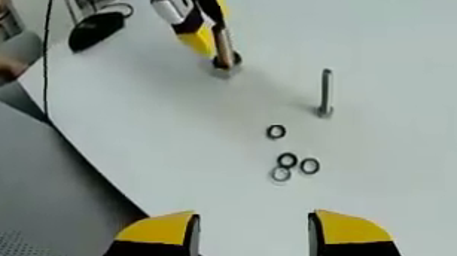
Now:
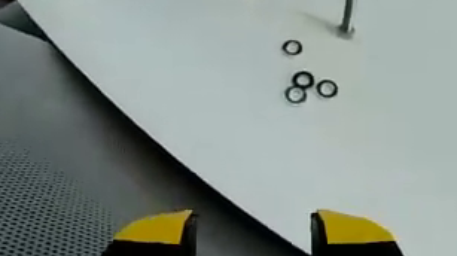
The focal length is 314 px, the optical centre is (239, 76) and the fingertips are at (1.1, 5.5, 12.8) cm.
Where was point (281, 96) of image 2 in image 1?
[267, 176]
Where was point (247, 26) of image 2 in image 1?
[234, 113]
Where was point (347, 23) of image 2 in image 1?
[325, 104]
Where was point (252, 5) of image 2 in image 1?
[238, 93]
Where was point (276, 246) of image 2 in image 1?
out of view
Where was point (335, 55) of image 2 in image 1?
[317, 135]
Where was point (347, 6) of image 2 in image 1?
[324, 89]
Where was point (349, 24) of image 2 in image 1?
[327, 105]
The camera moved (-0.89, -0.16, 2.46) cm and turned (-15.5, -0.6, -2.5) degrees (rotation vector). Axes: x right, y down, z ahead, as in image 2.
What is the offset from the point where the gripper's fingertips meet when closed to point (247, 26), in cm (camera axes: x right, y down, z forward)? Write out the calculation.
Same point in image 1: (234, 113)
Lens distortion: small
Without the rotation = (234, 113) rotated by (15.5, 0.6, 2.5) degrees = (238, 27)
Disparity in x = 238 - 247 = -9 px, too small to triangulate
Estimated depth ≈ 31.1 cm
Right of the camera ≈ 0.9 cm
Down from the camera ≈ -5.1 cm
Offset = (right, down, depth) - fingertips = (0.9, -5.1, 31.1) - (1.1, 5.5, 12.8) = (-0.2, -10.6, 18.3) cm
If I closed now, would that point be between the fingertips? no
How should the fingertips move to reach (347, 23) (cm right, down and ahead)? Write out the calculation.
Same point in image 1: (325, 104)
Lens distortion: too large to triangulate
Estimated depth ≈ 27.4 cm
Right of the camera ≈ 10.0 cm
Down from the camera ≈ -4.9 cm
Offset = (right, down, depth) - fingertips = (10.0, -4.9, 27.4) - (1.1, 5.5, 12.8) = (8.9, -10.4, 14.6) cm
If I closed now, would that point be between the fingertips? no
